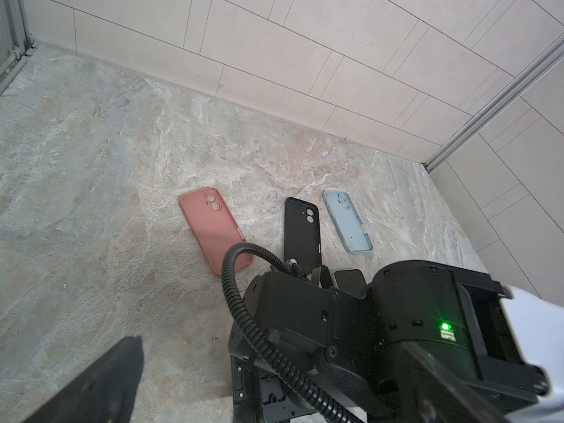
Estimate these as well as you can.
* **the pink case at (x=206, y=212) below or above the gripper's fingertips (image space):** above
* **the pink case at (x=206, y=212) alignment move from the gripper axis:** left 10.5 cm and down 15.2 cm
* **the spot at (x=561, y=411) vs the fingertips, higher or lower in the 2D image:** lower
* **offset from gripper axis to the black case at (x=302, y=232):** right 6.7 cm and down 21.6 cm
